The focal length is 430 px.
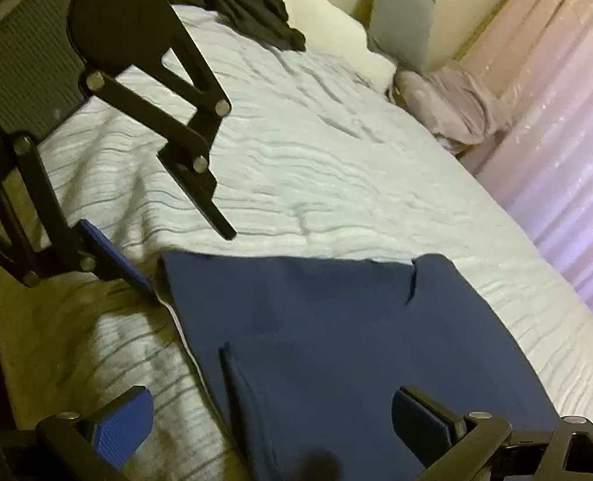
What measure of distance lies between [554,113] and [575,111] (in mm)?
119

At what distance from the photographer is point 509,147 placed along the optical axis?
2095 millimetres

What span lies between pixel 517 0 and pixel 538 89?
604 millimetres

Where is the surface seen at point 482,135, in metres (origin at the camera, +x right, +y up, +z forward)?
(0.998, 0.582, 2.119)

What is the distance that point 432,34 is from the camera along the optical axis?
2122 millimetres

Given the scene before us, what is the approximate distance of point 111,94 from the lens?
0.20 m

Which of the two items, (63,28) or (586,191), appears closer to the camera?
(63,28)

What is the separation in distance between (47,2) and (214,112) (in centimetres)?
11.6

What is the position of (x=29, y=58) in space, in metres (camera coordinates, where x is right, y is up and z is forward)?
(-0.122, 0.089, 0.161)

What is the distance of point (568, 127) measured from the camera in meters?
1.86

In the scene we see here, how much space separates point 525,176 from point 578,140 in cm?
36.0

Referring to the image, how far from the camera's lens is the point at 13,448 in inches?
2.63

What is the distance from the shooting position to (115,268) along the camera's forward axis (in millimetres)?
204

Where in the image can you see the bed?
(329,165)

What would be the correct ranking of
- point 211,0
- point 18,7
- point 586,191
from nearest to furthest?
1. point 18,7
2. point 211,0
3. point 586,191

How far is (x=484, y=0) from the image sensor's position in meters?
2.07

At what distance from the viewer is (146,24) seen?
19.6cm

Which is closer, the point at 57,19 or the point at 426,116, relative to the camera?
the point at 57,19
